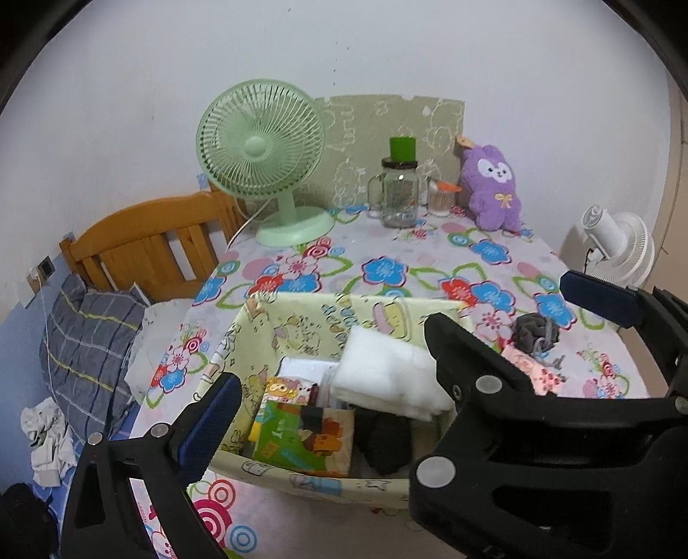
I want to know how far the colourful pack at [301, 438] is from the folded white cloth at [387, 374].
Estimated: 3.1 inches.
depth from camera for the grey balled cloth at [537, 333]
10.0 inches.
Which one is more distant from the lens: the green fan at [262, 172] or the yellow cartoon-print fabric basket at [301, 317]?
The green fan is more distant.
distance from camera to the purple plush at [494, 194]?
18.8 inches, roughly.
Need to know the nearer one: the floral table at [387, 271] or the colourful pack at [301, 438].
I'd say the colourful pack.
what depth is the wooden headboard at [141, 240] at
Looks like 25.5 inches.
